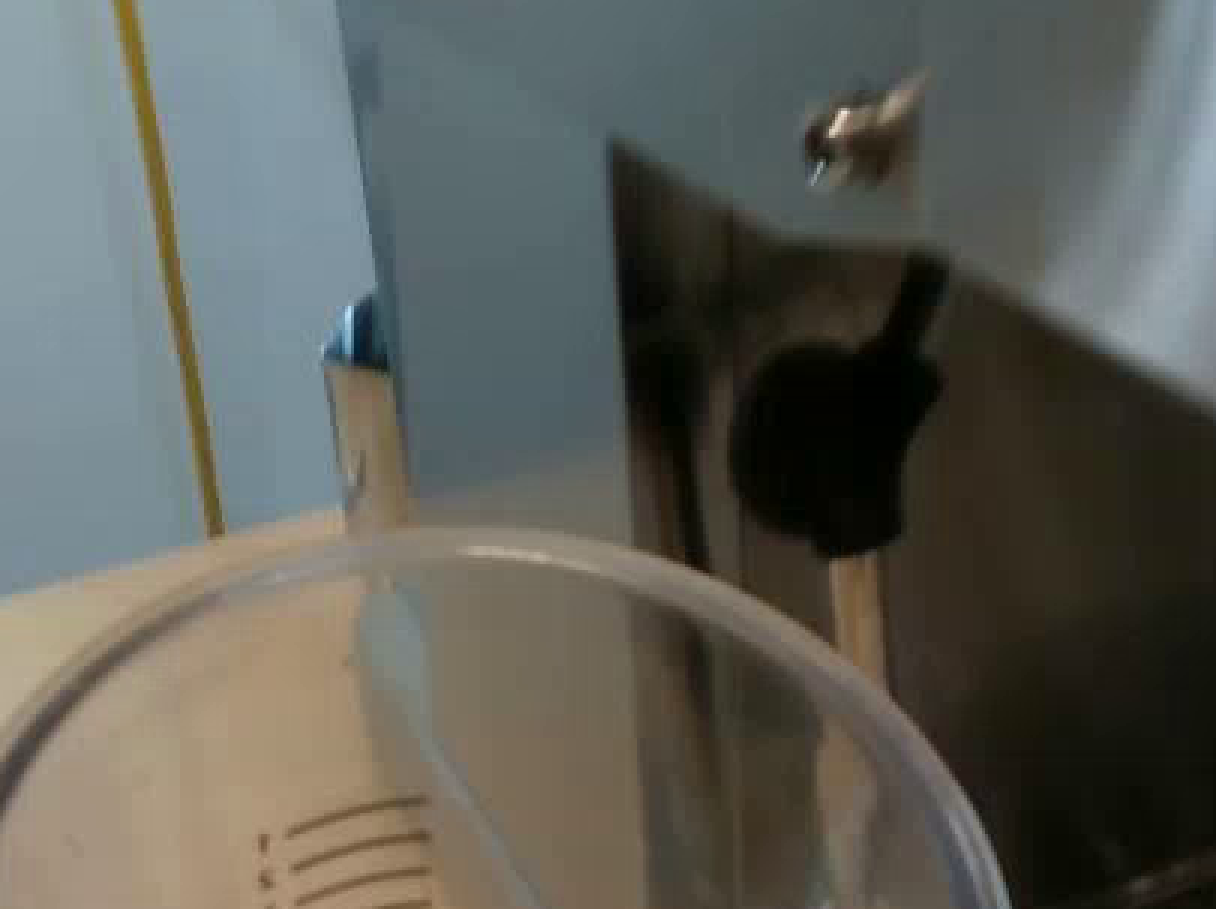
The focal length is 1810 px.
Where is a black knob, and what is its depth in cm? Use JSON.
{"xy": [842, 433], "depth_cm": 24.0}
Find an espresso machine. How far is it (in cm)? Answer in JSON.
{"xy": [1091, 523], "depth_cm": 28.9}
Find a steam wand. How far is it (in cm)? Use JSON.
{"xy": [857, 628], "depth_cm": 25.5}
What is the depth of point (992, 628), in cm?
29.1
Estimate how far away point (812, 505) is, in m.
0.244
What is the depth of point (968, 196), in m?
0.173
